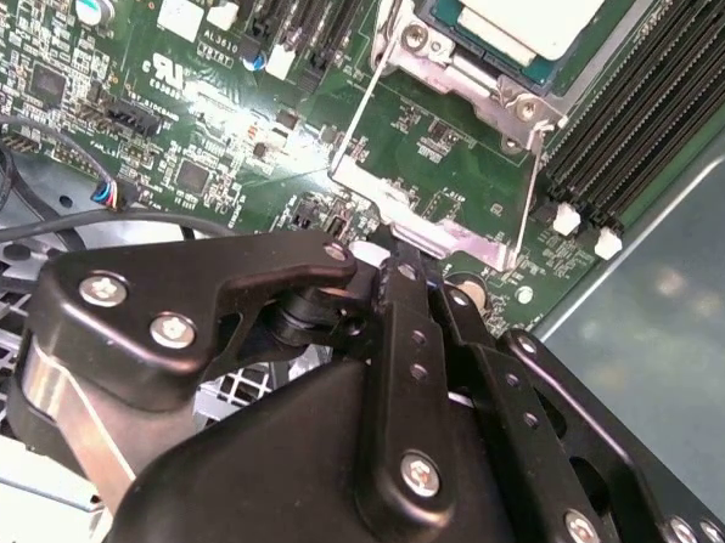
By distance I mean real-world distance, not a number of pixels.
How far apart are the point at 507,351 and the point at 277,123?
0.118 meters

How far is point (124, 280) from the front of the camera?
73mm

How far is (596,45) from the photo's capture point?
0.159 m

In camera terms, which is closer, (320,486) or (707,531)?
(320,486)

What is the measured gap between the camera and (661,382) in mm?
173

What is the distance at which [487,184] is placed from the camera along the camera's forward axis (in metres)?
0.188

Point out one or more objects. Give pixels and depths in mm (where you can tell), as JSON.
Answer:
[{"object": "board", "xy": [225, 112], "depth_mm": 178}, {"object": "raised load plate", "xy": [432, 232]}, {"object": "motherboard", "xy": [262, 136], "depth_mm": 182}, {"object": "cpu", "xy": [529, 9], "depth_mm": 148}]

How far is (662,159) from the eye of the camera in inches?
6.90

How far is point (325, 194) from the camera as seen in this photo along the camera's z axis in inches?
7.61

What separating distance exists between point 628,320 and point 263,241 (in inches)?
5.65

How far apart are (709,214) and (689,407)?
0.072m

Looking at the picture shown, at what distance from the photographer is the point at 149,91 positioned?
0.175 metres

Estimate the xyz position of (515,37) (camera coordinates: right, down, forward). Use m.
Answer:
(0.049, -0.076, 0.153)

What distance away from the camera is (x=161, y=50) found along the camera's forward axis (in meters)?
0.168

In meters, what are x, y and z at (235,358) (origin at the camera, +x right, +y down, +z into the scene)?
(-0.026, 0.018, 0.100)

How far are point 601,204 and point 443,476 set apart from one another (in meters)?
0.158

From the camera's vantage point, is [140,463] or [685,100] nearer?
[140,463]

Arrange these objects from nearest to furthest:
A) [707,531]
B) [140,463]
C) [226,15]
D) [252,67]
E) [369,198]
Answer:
[140,463] → [707,531] → [226,15] → [252,67] → [369,198]
